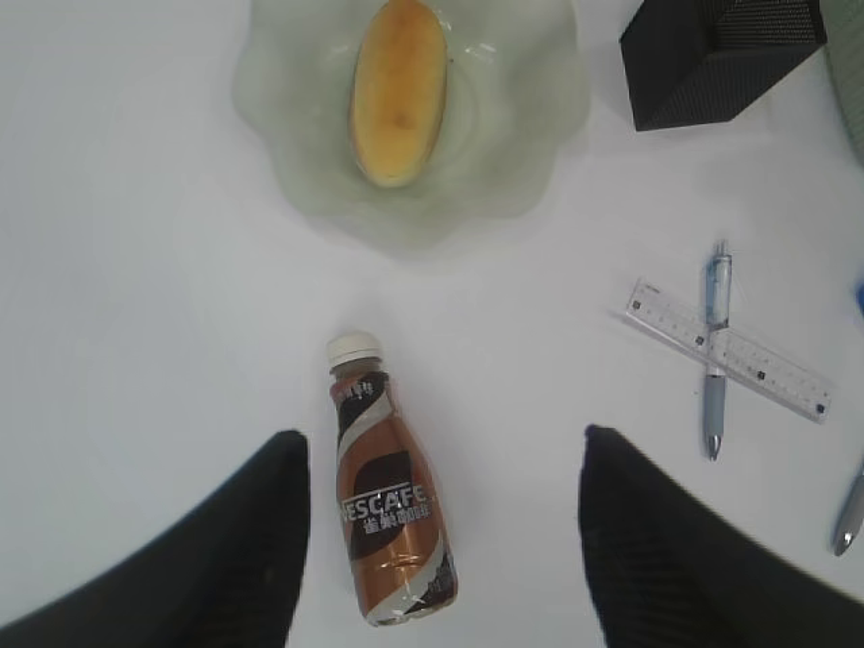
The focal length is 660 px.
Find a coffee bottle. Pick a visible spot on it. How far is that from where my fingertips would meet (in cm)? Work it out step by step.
Where the fingertips would meet: at (445, 476), depth ≈ 12.0 cm
Coffee bottle: at (392, 520), depth ≈ 36.7 cm
Ahead = object depth - fingertip depth = 36.7 - 12.0 = 24.7 cm
Right of the fingertips ≈ -2.5 cm
Down from the fingertips ≈ 8.9 cm
Straight-line distance = √(ahead² + right² + down²) = √(24.7² + (-2.5)² + 8.9²) = 26.4 cm
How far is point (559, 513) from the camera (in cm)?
43.2
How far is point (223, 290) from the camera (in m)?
0.437
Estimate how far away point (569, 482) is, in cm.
43.6
